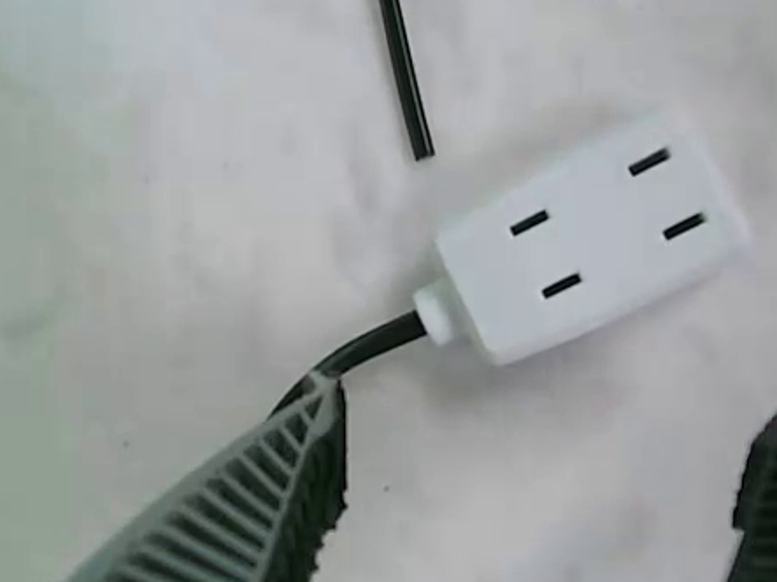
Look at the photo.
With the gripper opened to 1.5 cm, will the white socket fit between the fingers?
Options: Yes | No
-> No
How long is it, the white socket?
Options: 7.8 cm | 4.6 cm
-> 4.6 cm
